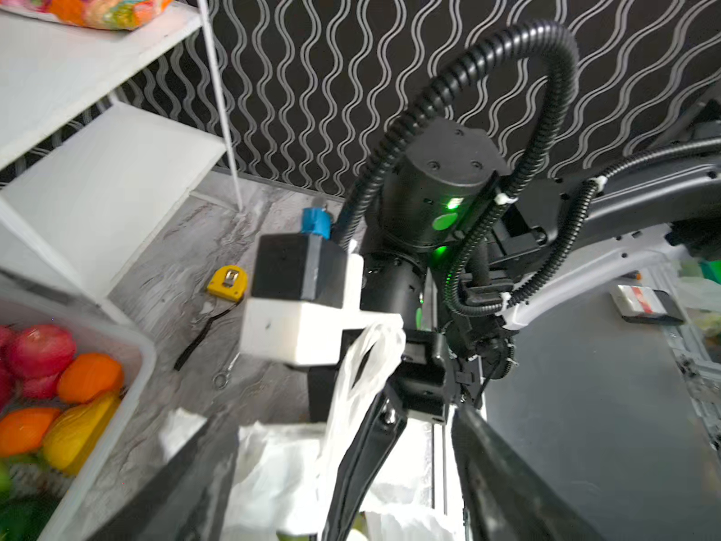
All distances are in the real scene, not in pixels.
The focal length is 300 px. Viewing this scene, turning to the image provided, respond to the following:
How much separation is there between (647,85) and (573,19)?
0.164 m

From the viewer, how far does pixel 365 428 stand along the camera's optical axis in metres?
0.164

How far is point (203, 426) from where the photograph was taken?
0.277 ft

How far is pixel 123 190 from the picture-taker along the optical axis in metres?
0.394

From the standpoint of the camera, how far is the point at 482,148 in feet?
0.578

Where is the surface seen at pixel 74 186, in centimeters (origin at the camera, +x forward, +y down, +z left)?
(38.0, -10.5, 38.2)

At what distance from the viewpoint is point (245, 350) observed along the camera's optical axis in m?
0.107

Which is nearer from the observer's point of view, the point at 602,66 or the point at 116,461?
the point at 116,461

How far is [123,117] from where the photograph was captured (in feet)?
1.498

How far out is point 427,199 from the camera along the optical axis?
16.5 centimetres

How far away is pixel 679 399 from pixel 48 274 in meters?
1.003

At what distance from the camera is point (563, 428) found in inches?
20.93

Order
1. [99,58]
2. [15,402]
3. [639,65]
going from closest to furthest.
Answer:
1. [99,58]
2. [15,402]
3. [639,65]

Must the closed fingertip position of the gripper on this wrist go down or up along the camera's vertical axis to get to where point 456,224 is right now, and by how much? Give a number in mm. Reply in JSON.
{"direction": "up", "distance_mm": 72}

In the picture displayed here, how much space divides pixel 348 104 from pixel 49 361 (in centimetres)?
55.3

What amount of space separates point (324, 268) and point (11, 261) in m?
0.433

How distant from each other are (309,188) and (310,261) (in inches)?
26.25

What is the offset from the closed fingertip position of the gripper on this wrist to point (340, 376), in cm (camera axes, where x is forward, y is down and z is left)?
(4.4, -0.1, 0.5)

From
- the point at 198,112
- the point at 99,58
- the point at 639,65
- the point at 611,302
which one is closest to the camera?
the point at 99,58

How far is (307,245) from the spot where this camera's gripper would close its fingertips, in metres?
0.056

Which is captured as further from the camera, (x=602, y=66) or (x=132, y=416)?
(x=602, y=66)

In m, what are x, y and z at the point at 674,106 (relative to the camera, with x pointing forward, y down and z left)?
(0.475, -0.237, -0.484)

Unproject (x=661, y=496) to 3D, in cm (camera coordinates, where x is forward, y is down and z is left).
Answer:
(51.1, 32.6, -46.4)

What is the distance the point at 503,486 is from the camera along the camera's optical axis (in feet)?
0.232

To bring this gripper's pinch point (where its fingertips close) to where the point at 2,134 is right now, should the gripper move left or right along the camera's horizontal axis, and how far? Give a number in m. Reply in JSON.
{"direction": "left", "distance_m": 0.251}

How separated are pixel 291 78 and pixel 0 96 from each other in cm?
39.2

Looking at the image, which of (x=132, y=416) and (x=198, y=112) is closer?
(x=132, y=416)
